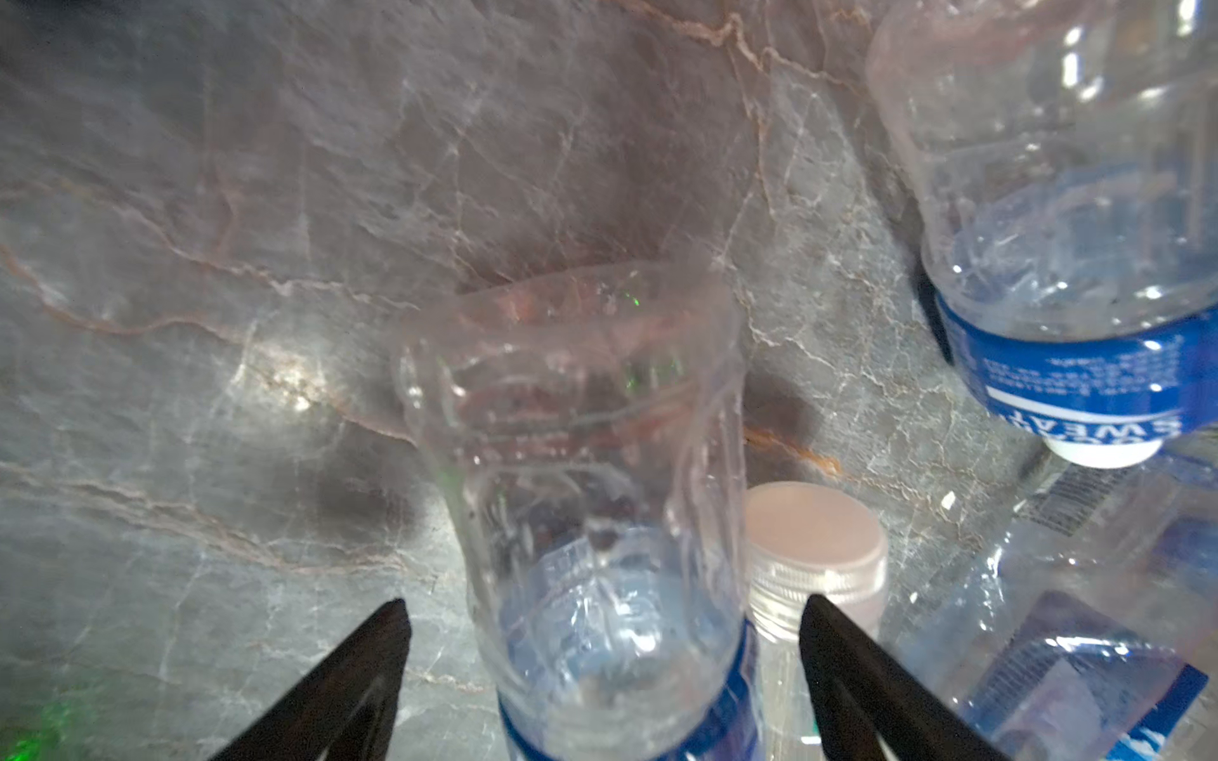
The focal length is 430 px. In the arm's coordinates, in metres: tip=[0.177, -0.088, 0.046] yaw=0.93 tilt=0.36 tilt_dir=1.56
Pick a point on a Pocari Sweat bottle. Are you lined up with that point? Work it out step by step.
Pocari Sweat bottle: pixel (1067, 220)
Where the gripper would land: (569, 523)
Offset right in the picture ≈ 0.092 m
Offset up in the picture ≈ 0.080 m
Picture right, in the arm's axes = (cos(yaw), sin(yaw)) = (cos(0.93), sin(0.93)) = (0.598, 0.802)
Picture up, in the arm's axes = (-sin(yaw), cos(yaw)) = (-0.802, 0.598)
Move = offset right × picture right + offset up × picture up = 0.092 × (0.598, 0.802) + 0.080 × (-0.802, 0.598) = (-0.009, 0.122) m
New position = tip + move = (0.177, -0.088) + (-0.009, 0.122) = (0.168, 0.034) m
Length of the move = √((-0.009)² + 0.122²) = 0.122 m
Lined up (within 0.02 m)? 0.122 ≥ 0.02, so no
